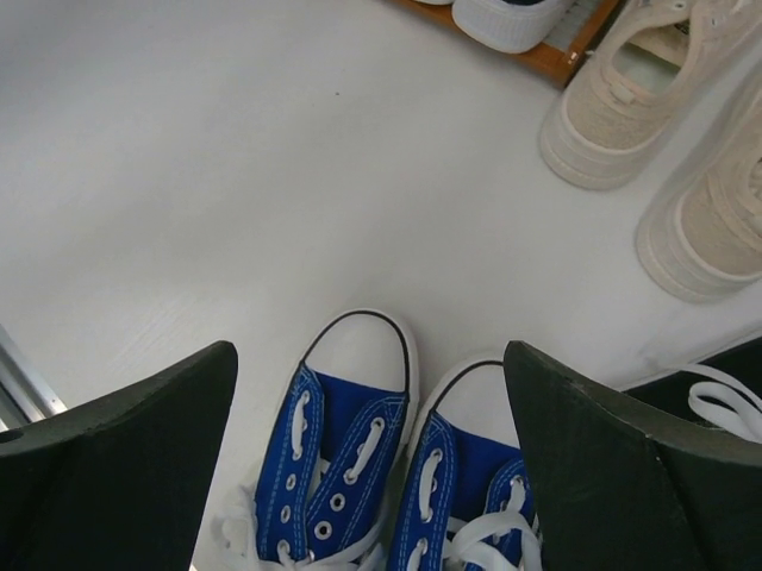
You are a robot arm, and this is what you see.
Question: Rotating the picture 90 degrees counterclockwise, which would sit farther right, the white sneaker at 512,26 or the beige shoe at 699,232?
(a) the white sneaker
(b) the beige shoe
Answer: b

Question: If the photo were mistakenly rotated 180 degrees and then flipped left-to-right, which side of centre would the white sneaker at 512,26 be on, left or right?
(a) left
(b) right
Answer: b

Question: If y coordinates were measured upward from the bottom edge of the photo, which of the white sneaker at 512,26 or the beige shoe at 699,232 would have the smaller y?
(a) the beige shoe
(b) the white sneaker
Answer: a

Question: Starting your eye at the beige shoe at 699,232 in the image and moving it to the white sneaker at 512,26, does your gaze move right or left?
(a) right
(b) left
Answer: b

